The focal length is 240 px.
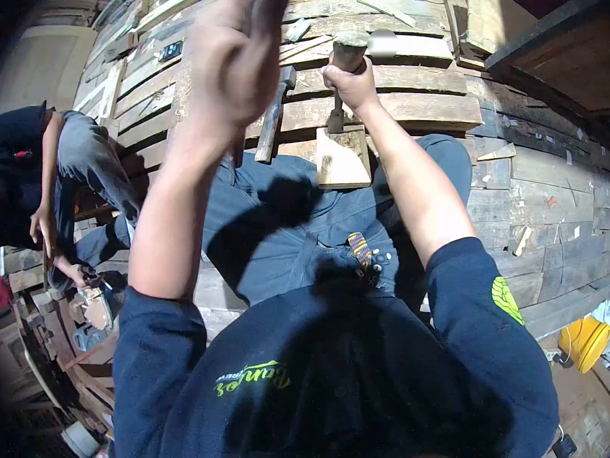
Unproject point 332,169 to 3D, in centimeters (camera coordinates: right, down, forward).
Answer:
(5.4, -12.1, 46.2)

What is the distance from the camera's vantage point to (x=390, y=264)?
41.3cm

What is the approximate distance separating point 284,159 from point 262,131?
8.4 cm

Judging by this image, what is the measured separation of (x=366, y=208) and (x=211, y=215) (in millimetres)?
296

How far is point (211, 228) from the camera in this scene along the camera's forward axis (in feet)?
1.358

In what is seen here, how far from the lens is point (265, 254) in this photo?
0.443 metres

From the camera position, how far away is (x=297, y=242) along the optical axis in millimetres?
456

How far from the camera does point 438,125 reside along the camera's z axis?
478mm

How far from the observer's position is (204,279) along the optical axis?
0.698 m

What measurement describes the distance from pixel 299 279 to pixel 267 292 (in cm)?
7.2

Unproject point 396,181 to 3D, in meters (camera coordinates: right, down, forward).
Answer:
(0.123, -0.065, 0.299)

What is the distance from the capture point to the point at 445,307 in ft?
0.679

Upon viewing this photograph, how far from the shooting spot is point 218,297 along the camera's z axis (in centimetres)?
68.4

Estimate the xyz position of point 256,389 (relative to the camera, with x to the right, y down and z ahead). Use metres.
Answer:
(-0.043, 0.131, 0.157)

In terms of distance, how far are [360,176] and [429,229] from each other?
0.216 meters

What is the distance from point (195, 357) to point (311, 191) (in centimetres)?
40.3

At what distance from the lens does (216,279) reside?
679 millimetres
